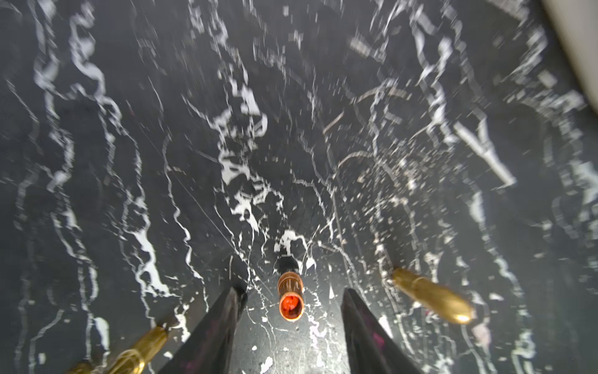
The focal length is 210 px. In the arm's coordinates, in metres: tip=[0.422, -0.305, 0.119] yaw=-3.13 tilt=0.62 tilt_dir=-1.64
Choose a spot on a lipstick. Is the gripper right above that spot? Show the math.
Lipstick: pixel (290, 299)
Where the gripper would land: (286, 257)
Gap right in the picture: about 0.001 m
Gap up in the picture: about -0.013 m
Picture right, in the arm's axes = (cos(yaw), sin(yaw)) = (cos(-3.13), sin(-3.13)) = (-1.000, -0.012)
Picture up, in the arm's axes = (-sin(yaw), cos(yaw)) = (0.012, -1.000)
Move = gap right * picture right + gap up * picture up = 0.001 * (-1.000, -0.012) + (-0.013) * (0.012, -1.000) = (-0.001, 0.013) m
Goal = tip + move = (0.422, -0.305) + (-0.001, 0.013) = (0.421, -0.292) m
Length of the move = sqrt((-0.001)^2 + 0.013^2) = 0.013 m
Lined up (within 0.02 m)? 0.013 < 0.02, so yes
